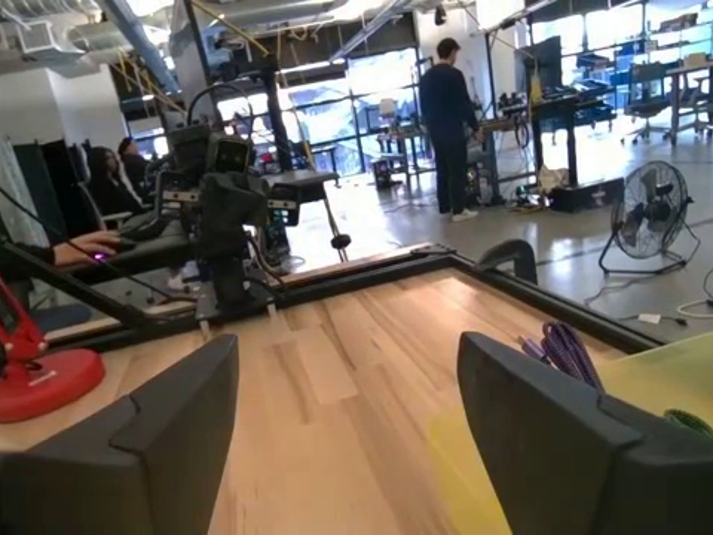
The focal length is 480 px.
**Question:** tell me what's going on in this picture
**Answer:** a gripper's view over a wooden tabletop in a bright, open workshop, with a robot arm, a floor fan and a few people in the background.

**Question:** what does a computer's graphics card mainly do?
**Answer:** renders images for the display

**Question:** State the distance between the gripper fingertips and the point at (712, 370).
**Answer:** approx. 37.1 centimeters

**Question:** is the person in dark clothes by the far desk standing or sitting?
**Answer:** they're standing up.

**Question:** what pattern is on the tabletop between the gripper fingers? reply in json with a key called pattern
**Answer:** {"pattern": "wood grain in joined strips"}

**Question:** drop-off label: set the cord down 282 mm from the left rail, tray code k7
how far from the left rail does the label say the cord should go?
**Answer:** 282 mm

